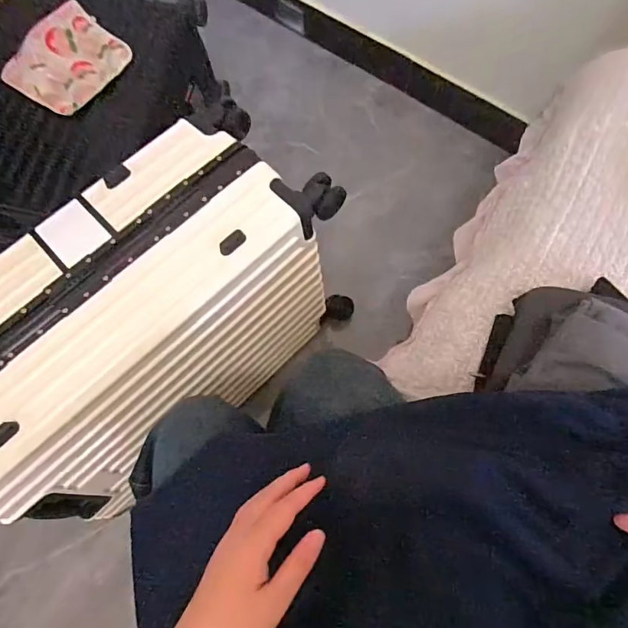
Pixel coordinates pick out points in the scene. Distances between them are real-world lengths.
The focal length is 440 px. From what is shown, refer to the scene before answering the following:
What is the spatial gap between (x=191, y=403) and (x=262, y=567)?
26.2 centimetres

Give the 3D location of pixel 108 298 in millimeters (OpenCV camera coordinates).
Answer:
(-266, -18, 583)

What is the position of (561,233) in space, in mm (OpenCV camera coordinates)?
(322, -101, 585)

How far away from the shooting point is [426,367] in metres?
0.58

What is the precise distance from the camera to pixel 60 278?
0.60 metres

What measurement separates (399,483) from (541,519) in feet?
0.39

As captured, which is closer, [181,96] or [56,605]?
[56,605]

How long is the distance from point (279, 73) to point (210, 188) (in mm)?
718

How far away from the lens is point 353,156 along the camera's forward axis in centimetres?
114.9

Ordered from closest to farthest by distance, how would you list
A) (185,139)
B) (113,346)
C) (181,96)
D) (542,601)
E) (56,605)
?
(542,601)
(113,346)
(185,139)
(56,605)
(181,96)

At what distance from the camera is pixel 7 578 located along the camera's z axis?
859mm

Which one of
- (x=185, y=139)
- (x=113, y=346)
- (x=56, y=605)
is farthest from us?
(x=56, y=605)

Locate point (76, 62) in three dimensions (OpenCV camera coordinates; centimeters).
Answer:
(-46.4, -48.6, 92.8)

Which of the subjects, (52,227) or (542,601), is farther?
(52,227)

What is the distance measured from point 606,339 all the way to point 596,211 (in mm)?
247

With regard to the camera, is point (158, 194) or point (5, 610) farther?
point (5, 610)

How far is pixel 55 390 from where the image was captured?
542mm

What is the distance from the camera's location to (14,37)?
1041 mm

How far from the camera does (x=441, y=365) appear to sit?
56.6 cm

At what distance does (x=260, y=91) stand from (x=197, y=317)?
2.641 ft

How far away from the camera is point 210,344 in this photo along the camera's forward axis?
66.9cm

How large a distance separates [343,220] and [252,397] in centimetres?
47.9

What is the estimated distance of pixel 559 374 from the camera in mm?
428
